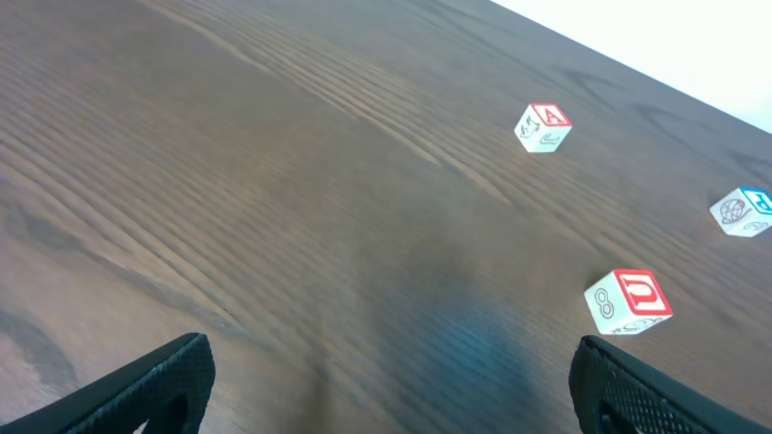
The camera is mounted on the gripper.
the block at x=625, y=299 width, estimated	43 mm
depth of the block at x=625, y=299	230 mm
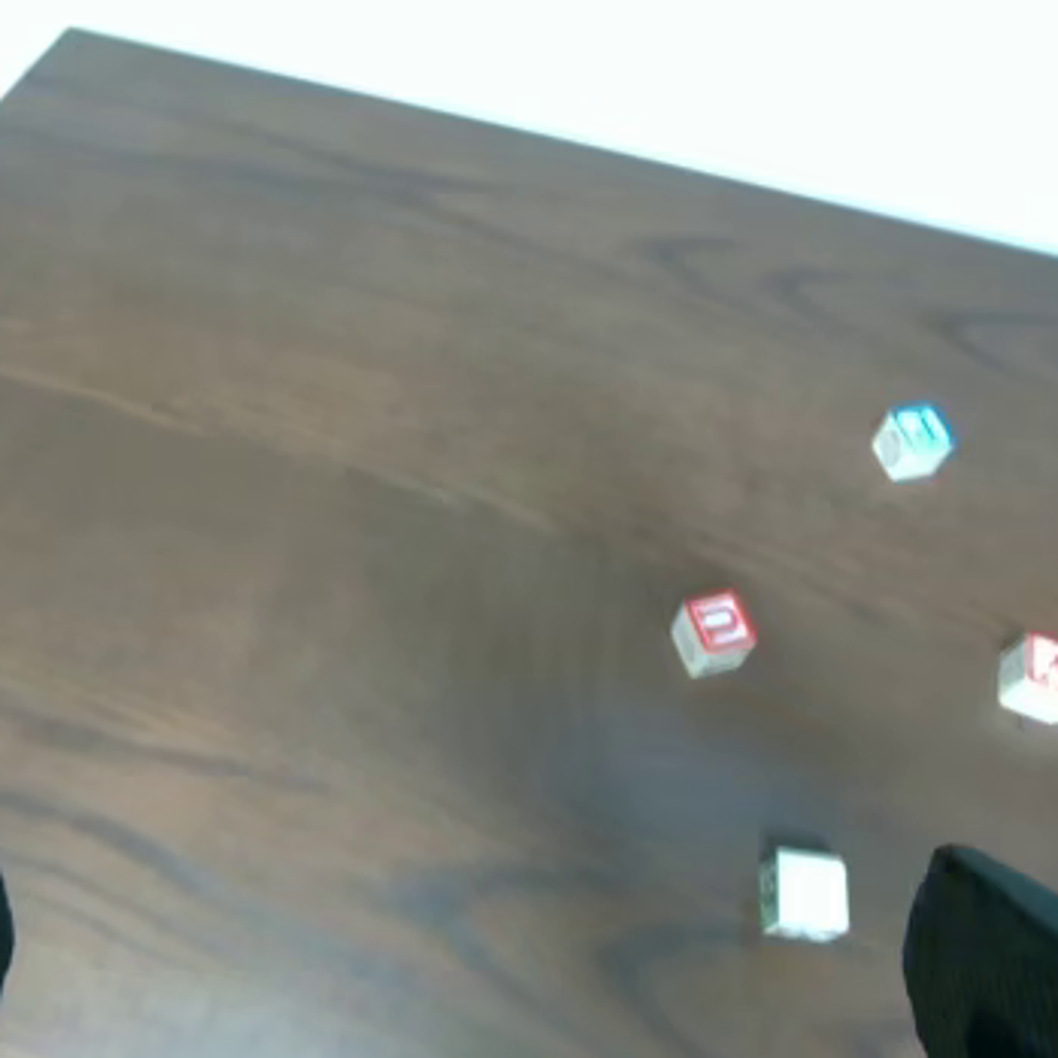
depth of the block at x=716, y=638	508 mm
